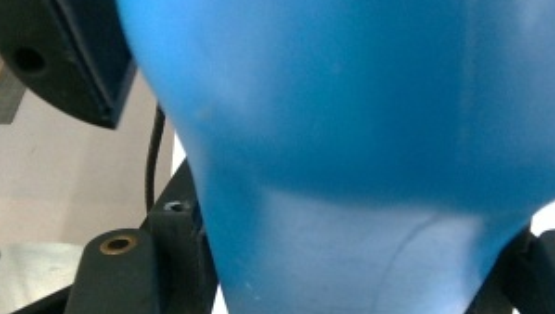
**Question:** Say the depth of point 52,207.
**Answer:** 105.2cm.

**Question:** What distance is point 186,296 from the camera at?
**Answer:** Its depth is about 7.9cm.

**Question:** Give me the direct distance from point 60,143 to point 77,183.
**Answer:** Roughly 15.4cm in a straight line.

